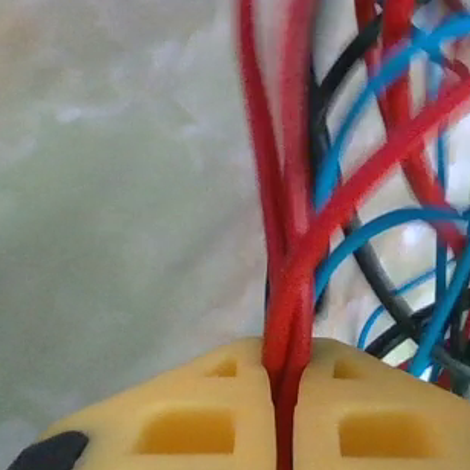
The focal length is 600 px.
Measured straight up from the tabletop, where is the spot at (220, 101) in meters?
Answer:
0.000
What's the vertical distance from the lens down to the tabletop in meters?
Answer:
0.164
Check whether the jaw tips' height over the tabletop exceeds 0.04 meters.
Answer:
yes
